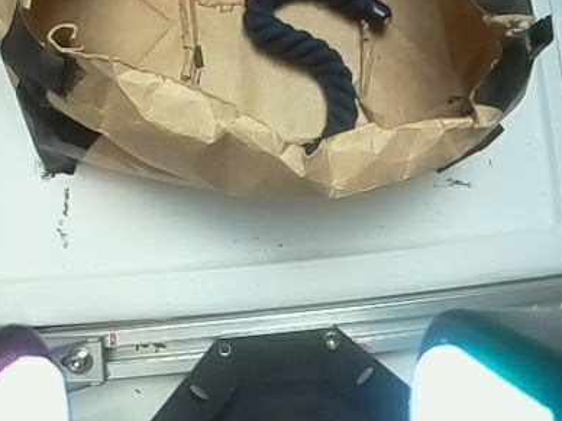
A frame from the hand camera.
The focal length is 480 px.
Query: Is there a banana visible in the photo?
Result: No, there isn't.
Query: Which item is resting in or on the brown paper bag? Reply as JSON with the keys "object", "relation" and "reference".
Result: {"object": "dark twisted rope", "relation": "in or on", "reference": "brown paper bag"}
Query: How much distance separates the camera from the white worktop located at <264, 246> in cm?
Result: I'd say 30.6 centimetres.
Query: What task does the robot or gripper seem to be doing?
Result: Possibly handling a paper bag
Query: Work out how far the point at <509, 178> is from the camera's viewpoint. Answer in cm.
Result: Approximately 32.0 centimetres.
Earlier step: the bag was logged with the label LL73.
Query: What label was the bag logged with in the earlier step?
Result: LL73
